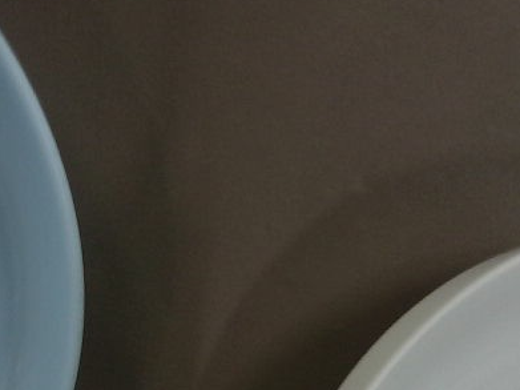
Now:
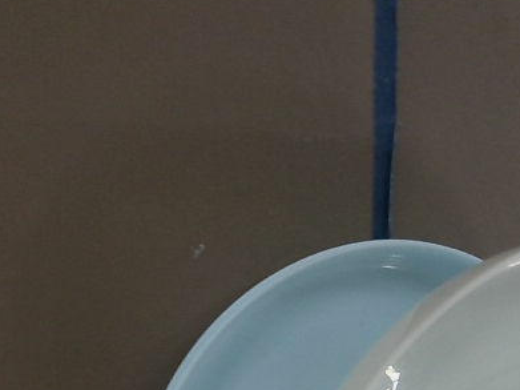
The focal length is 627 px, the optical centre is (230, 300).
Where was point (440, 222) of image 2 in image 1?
out of view
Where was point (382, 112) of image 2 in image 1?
out of view
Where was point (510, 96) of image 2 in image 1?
out of view
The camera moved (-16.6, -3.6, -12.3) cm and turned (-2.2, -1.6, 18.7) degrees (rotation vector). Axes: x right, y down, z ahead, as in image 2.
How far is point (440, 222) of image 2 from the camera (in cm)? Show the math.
In image 1: out of view, so can't triangulate
Estimated depth ≈ 24.2 cm
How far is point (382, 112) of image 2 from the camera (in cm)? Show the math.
In image 1: out of view, so can't triangulate
Estimated depth ≈ 23.0 cm
